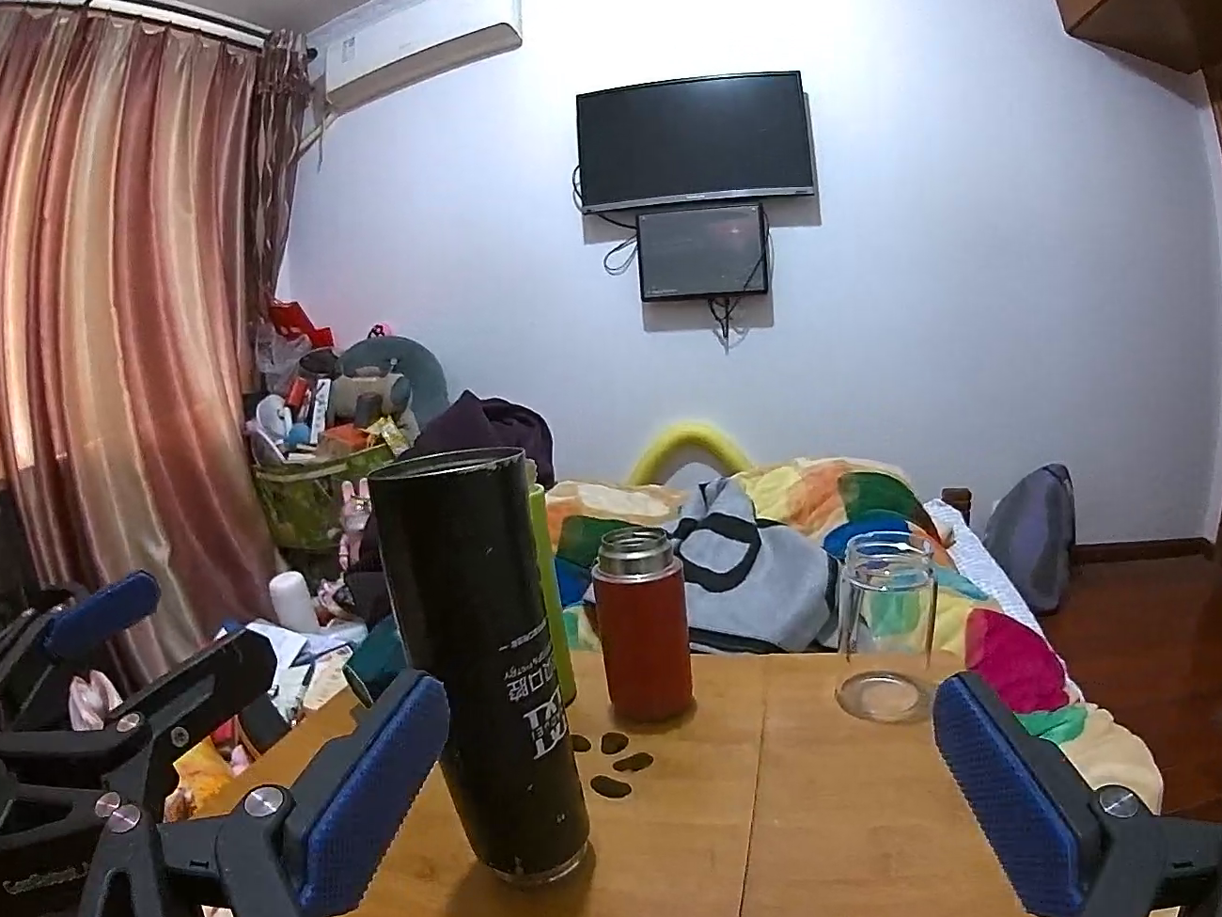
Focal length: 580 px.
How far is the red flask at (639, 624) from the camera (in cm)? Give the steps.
True span: about 6.1 cm
Endpoints: (596, 629), (687, 620)
Apparent span = sqrt((687 - 596)^2 + (629 - 620)^2) = 91 px
Distance from the camera = focal length * true span / apparent span = 580 * 6.1 / 91 = 38.9 cm
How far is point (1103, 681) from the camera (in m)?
1.226
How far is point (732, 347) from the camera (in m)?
1.824
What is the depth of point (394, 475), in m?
0.191
